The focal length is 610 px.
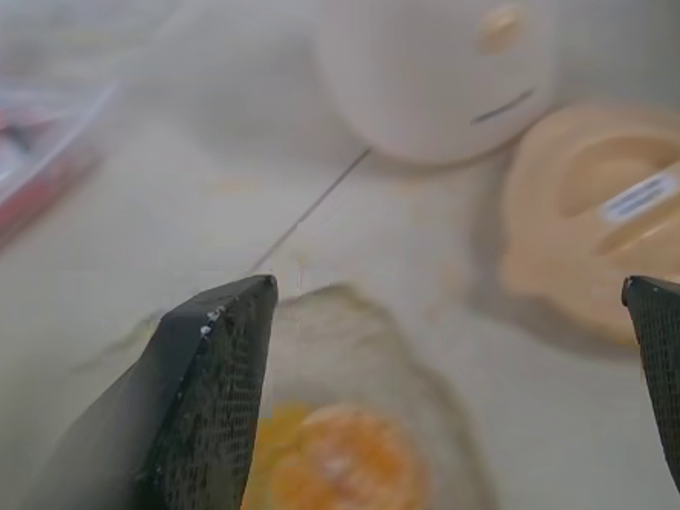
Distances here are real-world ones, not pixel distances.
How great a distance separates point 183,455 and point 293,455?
189 mm

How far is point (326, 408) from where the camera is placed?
10.18 inches

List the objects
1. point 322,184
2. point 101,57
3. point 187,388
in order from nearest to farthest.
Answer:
1. point 187,388
2. point 322,184
3. point 101,57

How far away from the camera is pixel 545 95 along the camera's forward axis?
1.046 feet

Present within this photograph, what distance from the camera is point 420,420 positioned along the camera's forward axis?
25.0 centimetres

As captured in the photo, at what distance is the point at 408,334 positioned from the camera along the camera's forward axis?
10.70 inches

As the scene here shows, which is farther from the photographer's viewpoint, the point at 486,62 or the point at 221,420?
the point at 486,62

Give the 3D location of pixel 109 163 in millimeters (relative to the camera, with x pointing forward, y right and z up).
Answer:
(380, -139, 56)

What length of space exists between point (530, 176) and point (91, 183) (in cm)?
25.5

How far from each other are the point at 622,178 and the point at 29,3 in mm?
397

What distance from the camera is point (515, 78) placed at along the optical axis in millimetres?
296

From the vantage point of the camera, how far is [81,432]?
0.062m

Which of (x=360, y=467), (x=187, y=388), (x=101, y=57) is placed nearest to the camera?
(x=187, y=388)

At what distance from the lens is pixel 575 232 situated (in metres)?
0.258

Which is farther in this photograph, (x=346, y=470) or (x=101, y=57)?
(x=101, y=57)

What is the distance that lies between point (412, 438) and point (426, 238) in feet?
0.331

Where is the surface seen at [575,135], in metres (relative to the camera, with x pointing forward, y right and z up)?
(0.297, 0.119, 0.061)

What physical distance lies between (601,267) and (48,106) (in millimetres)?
315

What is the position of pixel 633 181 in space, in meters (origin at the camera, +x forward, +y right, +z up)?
(0.279, 0.141, 0.035)

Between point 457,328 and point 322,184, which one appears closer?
point 457,328

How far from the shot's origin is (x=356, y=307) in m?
0.286

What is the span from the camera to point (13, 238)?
36.3 cm

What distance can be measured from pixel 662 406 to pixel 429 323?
0.612 feet
